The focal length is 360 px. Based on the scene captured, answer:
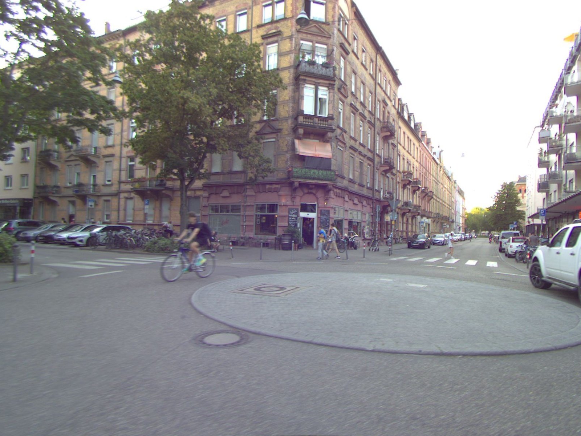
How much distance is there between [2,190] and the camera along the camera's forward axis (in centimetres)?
4460

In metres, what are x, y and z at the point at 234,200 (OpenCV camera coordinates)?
(-4.12, -1.23, 26.85)

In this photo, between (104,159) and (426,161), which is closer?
(104,159)

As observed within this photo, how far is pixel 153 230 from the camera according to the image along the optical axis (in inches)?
1005

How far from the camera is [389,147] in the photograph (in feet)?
135

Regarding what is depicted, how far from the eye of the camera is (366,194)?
109 feet

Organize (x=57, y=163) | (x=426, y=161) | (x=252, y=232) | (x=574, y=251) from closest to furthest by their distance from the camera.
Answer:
(x=574, y=251) < (x=252, y=232) < (x=57, y=163) < (x=426, y=161)

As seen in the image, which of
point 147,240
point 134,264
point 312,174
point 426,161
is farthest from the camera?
point 426,161

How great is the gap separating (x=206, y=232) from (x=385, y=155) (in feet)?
107

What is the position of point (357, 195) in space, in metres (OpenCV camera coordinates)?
(5.93, -1.90, 31.21)

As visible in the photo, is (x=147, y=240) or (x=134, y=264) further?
(x=147, y=240)

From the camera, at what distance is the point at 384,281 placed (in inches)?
329

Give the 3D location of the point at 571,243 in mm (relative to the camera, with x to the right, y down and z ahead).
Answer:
(6106, 540, 7442)

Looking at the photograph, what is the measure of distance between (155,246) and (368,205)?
20.3 meters

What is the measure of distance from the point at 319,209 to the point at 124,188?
19.0 metres

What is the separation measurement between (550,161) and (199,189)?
3449 cm

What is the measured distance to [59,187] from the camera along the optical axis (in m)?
38.6

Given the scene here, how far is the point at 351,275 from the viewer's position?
933 centimetres

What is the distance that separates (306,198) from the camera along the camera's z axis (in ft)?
82.5

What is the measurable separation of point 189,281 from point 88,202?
27.1 m

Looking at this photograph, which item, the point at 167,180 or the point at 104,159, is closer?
the point at 167,180

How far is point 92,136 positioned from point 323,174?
25172 millimetres

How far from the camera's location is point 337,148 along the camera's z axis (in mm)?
26853
